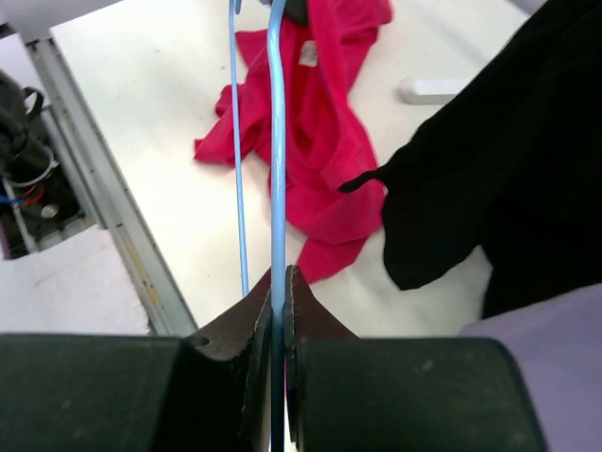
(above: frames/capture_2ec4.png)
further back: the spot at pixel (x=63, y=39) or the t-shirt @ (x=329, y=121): the spot at pixel (x=63, y=39)
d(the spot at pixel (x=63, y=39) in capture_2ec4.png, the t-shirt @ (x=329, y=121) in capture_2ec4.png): 491 millimeters
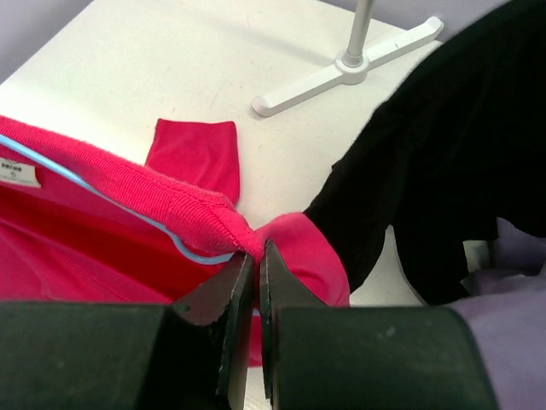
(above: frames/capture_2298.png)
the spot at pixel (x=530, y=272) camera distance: 389 millimeters
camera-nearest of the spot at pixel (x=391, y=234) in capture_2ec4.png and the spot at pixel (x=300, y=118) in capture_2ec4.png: the spot at pixel (x=391, y=234) in capture_2ec4.png
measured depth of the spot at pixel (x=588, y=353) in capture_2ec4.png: 140 millimeters
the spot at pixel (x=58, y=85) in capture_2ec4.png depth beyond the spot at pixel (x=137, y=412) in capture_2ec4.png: 548 millimeters
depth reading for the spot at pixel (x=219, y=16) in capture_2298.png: 650 millimeters
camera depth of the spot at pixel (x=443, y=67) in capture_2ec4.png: 557 millimeters
